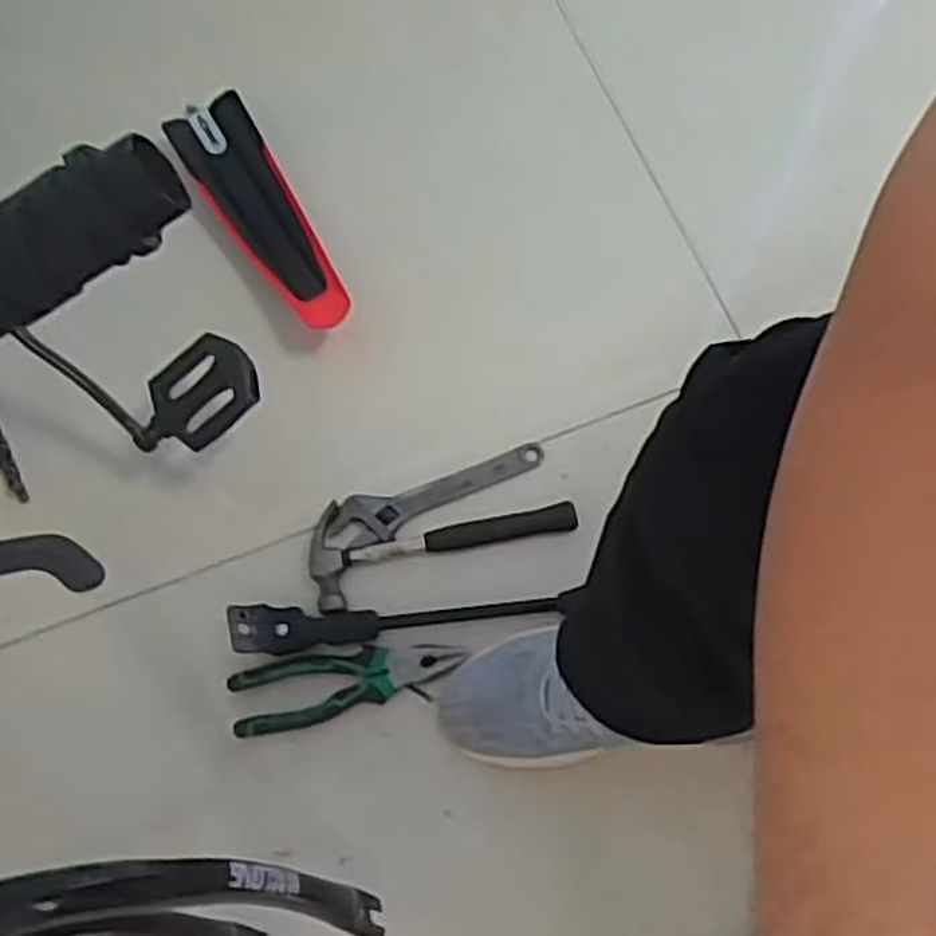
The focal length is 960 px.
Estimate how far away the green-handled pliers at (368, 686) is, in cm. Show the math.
Opposite edges: (241, 719), (451, 671)
Physical size parallel to the image plane ≈ 17.2 cm
Apparent size = √((451 − 241)² + (719 − 671)²) = 215 px
Depth = focal length × physical size ÷ apparent size = 960 × 17.2 ÷ 215 = 76.8 cm
